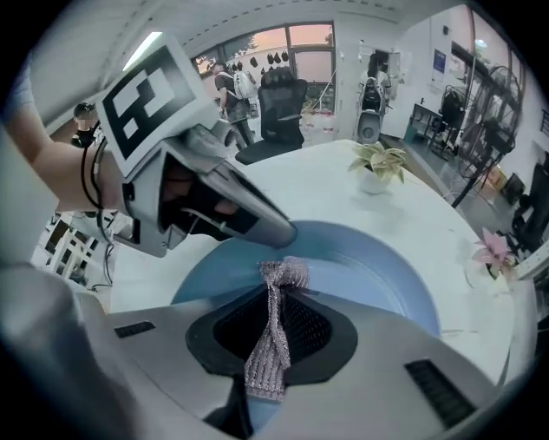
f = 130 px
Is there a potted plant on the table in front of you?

Yes, there is a potted plant on the table.

is the surface at (308, 246) behind the surface at (229, 170) depth-wise

Yes

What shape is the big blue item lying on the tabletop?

Round

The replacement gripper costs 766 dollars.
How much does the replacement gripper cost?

The replacement gripper costs 766 dollars.

Would the surface at (316, 267) be farther from the viewpoint than the surface at (188, 129)?

Yes

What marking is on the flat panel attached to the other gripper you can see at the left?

A black-and-white square marker

Where along the depth axis is the surface at (223, 250), counting from the camera?

Roughly 12.7 centimeters.

Does the surface at (297, 145) appear closer to the camera than the plate at (369, 276) in this picture?

No

